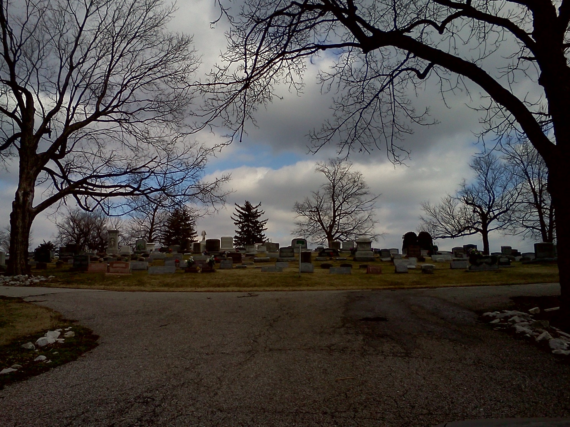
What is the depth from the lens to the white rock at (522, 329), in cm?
688.3
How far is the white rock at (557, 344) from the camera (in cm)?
602.7
